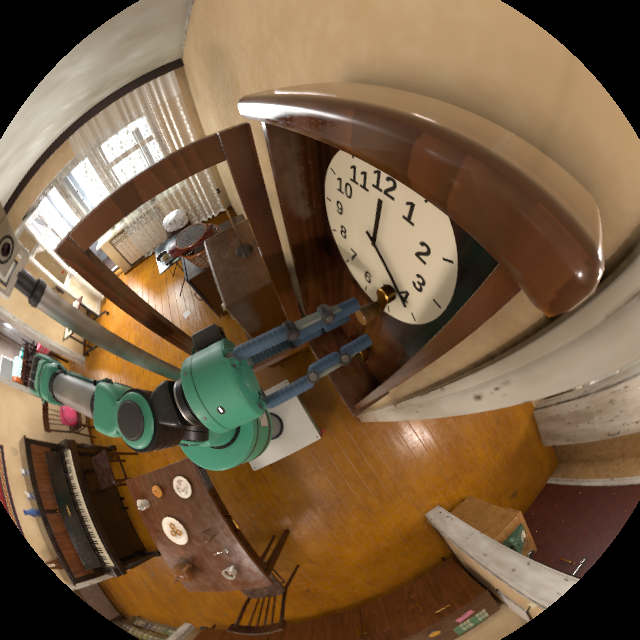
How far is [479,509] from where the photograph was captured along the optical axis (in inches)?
35.52

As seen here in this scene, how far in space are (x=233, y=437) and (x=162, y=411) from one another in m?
0.55

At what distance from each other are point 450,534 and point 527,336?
1.68m

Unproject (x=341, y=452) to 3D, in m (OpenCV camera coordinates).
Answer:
(0.171, 1.054, 1.539)

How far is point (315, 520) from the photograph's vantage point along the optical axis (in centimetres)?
127.2

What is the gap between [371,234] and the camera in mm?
236

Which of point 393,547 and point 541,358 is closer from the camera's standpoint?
point 541,358

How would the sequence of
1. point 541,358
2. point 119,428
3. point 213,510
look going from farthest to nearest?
point 213,510 > point 119,428 > point 541,358

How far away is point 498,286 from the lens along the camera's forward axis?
0.07 m

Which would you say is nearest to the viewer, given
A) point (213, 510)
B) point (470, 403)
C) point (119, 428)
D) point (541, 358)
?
point (541, 358)

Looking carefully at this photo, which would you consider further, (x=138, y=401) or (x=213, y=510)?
(x=213, y=510)

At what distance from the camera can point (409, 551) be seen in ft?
3.39

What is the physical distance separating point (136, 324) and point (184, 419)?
9.882 ft

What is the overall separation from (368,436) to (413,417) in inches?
49.27

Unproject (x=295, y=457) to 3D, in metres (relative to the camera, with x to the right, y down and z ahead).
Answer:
(-0.197, 1.106, 1.537)

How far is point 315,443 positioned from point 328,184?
177.1cm

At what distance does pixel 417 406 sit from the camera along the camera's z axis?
47.5 centimetres

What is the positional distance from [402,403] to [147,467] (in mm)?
2566

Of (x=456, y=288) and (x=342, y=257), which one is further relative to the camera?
(x=342, y=257)

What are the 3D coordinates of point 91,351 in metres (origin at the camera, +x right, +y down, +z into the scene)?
(-3.506, 0.483, 2.068)

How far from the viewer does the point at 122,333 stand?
2161 mm

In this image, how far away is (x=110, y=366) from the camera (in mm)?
1953

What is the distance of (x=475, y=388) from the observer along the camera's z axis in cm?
25.0
